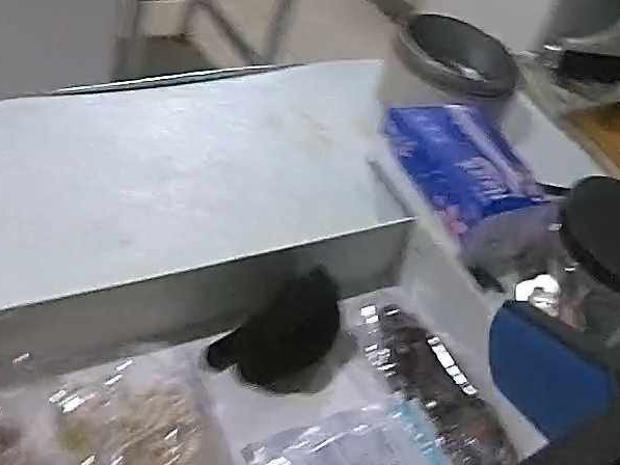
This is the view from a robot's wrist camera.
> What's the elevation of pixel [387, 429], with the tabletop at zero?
0.0 centimeters
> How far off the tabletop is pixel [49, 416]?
0.0 centimeters
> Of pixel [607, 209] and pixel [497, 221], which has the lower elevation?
pixel [497, 221]
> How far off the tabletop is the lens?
34.5 centimeters
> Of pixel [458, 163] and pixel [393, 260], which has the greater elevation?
pixel [458, 163]
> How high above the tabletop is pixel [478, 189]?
5.5 centimeters
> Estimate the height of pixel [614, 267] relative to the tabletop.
7.1 centimeters
